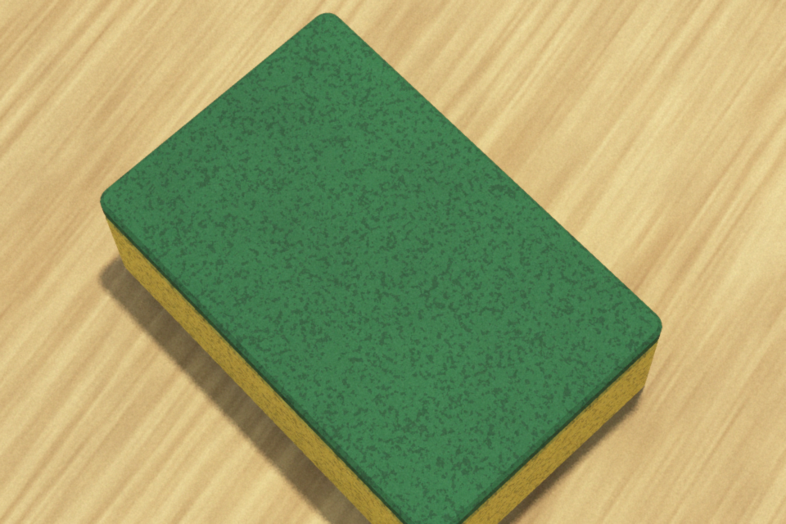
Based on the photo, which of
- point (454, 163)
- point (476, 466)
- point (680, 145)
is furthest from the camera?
point (680, 145)

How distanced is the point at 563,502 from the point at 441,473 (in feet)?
0.156

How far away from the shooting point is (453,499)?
0.410 metres

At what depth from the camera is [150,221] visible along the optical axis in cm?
43.6

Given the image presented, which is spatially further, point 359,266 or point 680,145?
point 680,145

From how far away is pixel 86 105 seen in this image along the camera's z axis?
0.491 meters

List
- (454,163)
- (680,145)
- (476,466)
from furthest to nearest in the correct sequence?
(680,145), (454,163), (476,466)

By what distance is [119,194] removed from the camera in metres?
0.439

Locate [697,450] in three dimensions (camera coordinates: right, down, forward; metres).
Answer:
(0.071, 0.044, 0.453)

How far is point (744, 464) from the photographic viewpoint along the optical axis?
0.451m

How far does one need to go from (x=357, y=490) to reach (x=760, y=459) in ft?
0.314

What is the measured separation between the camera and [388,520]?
42.5 cm

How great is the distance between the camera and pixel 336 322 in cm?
42.6

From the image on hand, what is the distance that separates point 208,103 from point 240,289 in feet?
0.252

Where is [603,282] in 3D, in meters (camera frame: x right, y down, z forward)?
(0.046, 0.005, 0.428)

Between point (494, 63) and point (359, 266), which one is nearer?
point (359, 266)

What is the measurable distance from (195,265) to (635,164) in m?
0.117

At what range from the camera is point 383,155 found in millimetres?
441

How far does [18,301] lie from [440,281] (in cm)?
10.9

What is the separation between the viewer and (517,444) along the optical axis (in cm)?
41.5

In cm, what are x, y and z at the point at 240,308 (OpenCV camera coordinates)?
(-3.4, 1.0, 42.8)

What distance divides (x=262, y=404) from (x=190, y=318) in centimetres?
2.6
